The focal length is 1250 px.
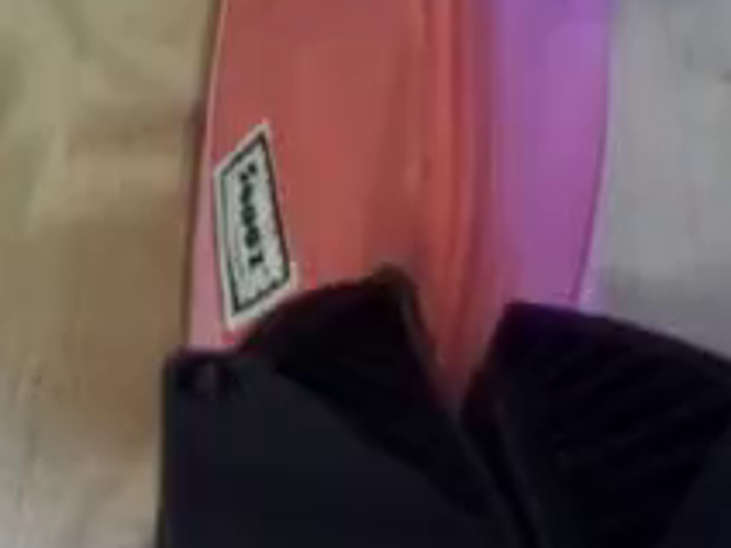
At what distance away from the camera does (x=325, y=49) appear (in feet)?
0.730

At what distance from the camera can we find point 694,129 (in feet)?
1.099

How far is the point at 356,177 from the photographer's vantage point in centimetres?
21.2

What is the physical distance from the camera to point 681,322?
306mm

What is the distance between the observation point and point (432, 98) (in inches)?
8.10

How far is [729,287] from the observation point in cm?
31.4

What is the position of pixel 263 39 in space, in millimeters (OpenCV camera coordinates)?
(-19, -44, 236)

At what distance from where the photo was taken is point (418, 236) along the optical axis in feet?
0.661

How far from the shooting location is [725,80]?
1.131ft

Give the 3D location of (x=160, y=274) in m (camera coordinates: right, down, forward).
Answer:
(-0.047, 0.000, 0.285)

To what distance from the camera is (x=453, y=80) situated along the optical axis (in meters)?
0.206
